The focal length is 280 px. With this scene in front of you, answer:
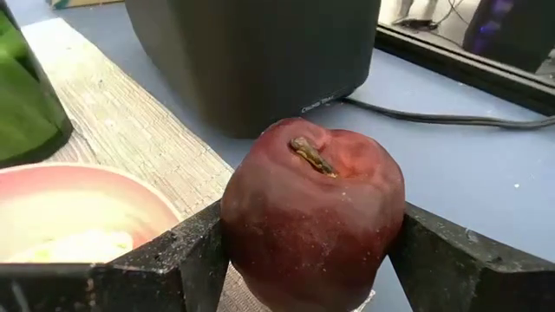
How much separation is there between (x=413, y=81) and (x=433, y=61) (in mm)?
31

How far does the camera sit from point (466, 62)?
25.5cm

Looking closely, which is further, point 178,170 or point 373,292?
point 178,170

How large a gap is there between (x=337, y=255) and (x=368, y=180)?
2.3cm

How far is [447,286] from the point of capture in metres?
0.068

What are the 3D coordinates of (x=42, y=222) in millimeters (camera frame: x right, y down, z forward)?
(-127, 35, 149)

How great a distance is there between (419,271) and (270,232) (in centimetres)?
4.4

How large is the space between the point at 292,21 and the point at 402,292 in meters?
0.152

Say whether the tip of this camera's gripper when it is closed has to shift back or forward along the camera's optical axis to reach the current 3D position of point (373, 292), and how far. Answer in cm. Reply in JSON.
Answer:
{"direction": "forward", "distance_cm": 3.3}

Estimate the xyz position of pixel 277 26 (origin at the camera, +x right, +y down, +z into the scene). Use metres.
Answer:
(-0.001, -0.068, 0.144)

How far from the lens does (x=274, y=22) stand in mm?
143

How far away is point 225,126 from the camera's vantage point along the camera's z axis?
19.3 cm

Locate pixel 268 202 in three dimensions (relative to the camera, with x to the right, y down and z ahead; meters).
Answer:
(-0.003, 0.013, 0.078)

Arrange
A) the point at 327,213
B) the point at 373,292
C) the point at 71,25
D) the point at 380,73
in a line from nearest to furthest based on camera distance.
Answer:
1. the point at 327,213
2. the point at 373,292
3. the point at 380,73
4. the point at 71,25

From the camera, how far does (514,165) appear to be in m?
0.200

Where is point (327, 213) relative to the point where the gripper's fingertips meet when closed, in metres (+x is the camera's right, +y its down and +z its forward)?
(0.002, -0.003, -0.034)

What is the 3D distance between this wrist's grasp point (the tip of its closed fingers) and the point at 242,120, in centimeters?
9.3

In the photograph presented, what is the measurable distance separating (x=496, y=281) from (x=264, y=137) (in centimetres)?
6.9

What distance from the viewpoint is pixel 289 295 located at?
0.267 feet

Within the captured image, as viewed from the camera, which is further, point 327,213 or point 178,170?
point 178,170

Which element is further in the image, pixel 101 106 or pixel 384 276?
pixel 101 106

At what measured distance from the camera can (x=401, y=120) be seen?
0.776 feet

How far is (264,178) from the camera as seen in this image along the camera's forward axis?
0.081m

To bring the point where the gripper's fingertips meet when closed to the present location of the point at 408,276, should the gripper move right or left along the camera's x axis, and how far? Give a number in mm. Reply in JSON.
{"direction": "right", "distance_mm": 29}

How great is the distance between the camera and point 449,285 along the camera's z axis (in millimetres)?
67

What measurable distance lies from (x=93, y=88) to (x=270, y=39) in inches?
8.81

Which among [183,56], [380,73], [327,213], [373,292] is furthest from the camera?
[380,73]
